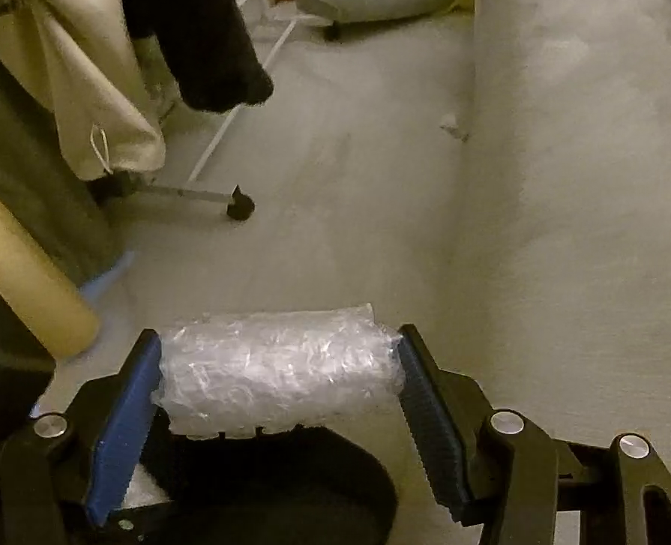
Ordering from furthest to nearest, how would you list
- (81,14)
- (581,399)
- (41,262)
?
1. (41,262)
2. (81,14)
3. (581,399)

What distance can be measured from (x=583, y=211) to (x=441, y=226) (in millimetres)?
537

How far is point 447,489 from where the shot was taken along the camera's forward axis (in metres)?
0.075

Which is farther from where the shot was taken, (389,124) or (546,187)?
(389,124)

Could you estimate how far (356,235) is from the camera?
0.757 meters

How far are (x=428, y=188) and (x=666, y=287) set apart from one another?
642 mm

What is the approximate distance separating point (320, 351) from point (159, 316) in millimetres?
670

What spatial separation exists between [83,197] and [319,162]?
1.450ft

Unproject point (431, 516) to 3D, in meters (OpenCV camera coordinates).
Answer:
(0.043, 0.105, 0.175)

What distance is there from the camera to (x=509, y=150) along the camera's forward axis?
0.946ft

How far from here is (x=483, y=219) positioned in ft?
0.969

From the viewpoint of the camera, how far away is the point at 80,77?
0.400 m

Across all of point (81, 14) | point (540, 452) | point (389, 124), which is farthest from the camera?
point (389, 124)

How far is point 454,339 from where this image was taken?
25.9 centimetres

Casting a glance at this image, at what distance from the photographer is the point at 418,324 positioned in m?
0.651

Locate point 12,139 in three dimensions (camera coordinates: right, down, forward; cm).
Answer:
(-43.1, -16.9, 48.7)

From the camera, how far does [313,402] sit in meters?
0.107

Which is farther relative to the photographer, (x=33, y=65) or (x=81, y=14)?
(x=33, y=65)

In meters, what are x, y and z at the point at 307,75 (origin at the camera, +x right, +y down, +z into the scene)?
(-0.063, -0.479, 1.051)

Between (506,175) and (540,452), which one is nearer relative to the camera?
(540,452)

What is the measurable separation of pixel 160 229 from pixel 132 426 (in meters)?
0.802

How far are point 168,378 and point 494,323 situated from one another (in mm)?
162

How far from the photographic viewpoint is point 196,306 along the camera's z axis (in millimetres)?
719
